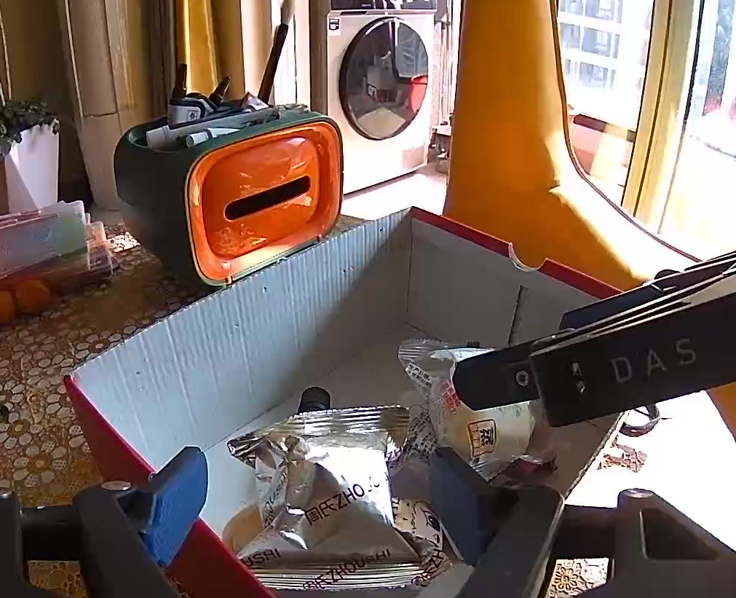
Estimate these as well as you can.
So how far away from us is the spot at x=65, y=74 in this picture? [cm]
151.9 centimetres
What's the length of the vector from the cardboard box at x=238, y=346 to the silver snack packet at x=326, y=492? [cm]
13.7 centimetres
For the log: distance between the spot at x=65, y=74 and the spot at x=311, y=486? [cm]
183.3 centimetres
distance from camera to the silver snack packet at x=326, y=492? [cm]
21.8 centimetres
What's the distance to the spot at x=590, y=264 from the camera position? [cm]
67.7 centimetres
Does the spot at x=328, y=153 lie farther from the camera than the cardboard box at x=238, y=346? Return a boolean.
True
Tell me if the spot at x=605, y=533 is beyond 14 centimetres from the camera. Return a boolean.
False
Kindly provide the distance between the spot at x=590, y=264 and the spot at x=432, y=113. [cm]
178.4 centimetres
